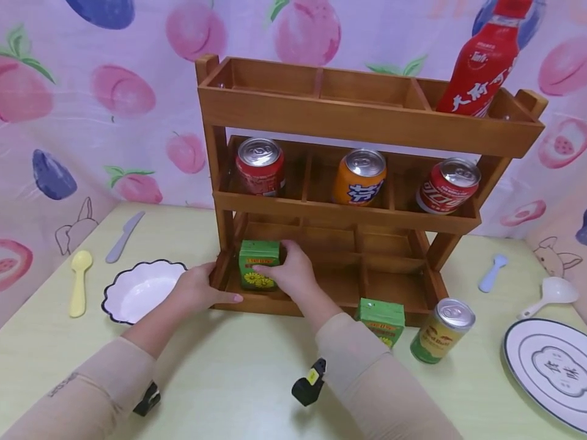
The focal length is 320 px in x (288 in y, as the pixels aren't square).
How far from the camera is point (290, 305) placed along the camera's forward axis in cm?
50.9

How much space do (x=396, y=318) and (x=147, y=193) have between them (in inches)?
24.67

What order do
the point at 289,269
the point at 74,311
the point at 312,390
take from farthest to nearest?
the point at 74,311 → the point at 289,269 → the point at 312,390

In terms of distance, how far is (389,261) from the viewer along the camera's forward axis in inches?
23.85

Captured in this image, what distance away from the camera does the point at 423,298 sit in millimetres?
580

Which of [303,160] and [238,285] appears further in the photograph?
[238,285]

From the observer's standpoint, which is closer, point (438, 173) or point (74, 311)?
point (438, 173)

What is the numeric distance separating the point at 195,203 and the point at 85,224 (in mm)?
225

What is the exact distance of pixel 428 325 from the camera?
1.481ft

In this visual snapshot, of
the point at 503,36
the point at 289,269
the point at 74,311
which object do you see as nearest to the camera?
the point at 503,36

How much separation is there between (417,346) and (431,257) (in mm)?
195

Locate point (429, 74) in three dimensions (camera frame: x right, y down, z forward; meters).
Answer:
(0.231, -0.272, 0.522)

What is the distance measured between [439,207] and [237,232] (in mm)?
396

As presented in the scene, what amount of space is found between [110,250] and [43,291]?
12.8 cm

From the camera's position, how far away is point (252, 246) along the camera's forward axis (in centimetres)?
53.7

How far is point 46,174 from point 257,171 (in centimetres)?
39.0

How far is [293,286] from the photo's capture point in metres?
0.46

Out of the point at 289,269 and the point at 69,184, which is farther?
the point at 69,184

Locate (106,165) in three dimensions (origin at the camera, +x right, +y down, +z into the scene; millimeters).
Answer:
(-392, -127, 688)

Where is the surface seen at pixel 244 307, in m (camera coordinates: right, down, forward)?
(-0.081, 0.162, 0.533)

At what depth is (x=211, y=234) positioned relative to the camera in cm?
73.9

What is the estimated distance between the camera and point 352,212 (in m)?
0.45

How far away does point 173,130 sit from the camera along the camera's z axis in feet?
2.12
